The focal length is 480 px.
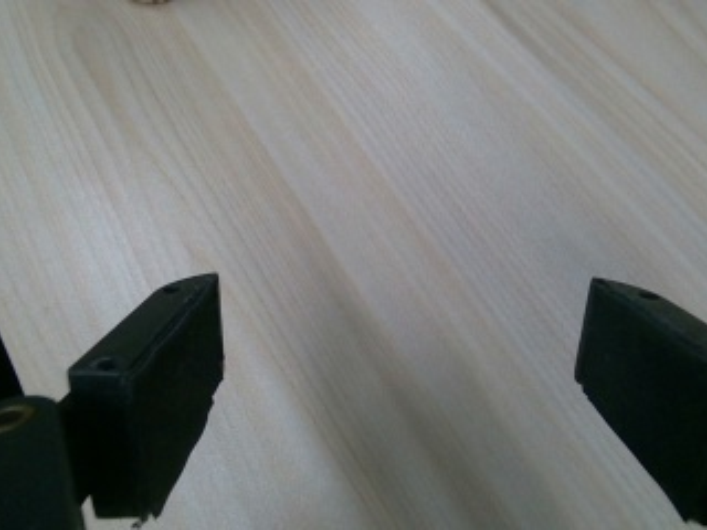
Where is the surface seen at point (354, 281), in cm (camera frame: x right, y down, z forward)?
(0.0, 0.5, 15.2)

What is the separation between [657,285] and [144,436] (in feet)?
0.482

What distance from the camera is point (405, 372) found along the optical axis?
145 mm

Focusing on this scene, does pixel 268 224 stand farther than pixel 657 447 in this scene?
Yes

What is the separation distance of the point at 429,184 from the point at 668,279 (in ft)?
0.258

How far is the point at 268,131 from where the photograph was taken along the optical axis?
16.7cm

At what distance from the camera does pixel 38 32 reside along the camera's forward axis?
7.28 inches

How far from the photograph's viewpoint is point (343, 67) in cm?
17.2

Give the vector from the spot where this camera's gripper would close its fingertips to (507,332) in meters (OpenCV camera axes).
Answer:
(0.038, 0.012, 0.033)

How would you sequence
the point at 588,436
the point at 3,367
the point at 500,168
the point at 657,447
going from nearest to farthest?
the point at 657,447, the point at 588,436, the point at 500,168, the point at 3,367

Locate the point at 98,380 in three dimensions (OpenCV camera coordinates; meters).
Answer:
(-0.034, 0.015, 0.063)

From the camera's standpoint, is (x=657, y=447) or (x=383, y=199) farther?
(x=383, y=199)

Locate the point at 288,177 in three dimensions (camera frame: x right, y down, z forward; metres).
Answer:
(-0.022, -0.030, 0.162)

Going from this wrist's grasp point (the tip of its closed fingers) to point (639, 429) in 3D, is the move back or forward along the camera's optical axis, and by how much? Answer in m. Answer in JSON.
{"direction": "back", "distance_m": 0.031}

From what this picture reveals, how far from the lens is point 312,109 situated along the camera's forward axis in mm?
168

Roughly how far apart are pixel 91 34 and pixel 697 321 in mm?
213

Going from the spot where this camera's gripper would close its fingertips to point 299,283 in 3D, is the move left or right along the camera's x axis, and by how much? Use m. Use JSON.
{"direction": "left", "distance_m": 0.026}

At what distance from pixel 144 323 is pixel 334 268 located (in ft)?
0.268

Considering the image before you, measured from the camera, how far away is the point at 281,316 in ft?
0.495

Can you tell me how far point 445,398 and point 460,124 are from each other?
0.297 feet

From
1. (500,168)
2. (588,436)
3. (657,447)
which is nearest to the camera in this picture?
(657,447)

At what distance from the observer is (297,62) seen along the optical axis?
0.570 ft

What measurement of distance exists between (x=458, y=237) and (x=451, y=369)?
42 mm

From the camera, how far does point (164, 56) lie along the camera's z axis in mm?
178

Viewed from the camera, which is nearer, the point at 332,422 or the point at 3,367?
the point at 332,422

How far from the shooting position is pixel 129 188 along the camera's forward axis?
0.543 ft

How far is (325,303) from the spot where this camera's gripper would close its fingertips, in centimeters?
4.2
